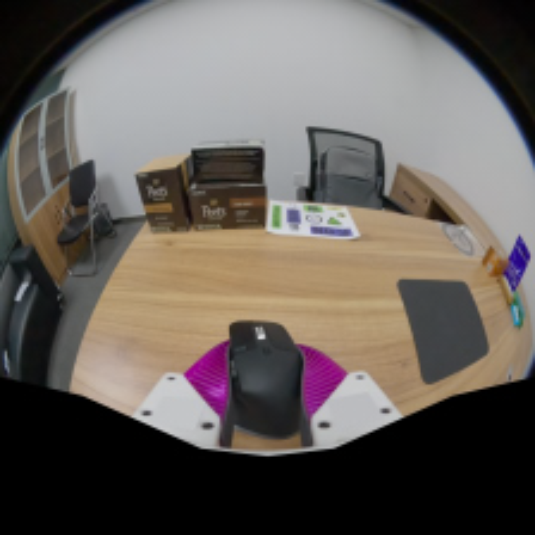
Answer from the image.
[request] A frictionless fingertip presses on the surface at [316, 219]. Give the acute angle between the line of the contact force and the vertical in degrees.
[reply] 2
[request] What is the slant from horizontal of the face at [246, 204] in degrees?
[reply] 88
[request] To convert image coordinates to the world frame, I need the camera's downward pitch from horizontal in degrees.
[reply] 46
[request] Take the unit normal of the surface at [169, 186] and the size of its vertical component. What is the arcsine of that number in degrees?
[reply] 1
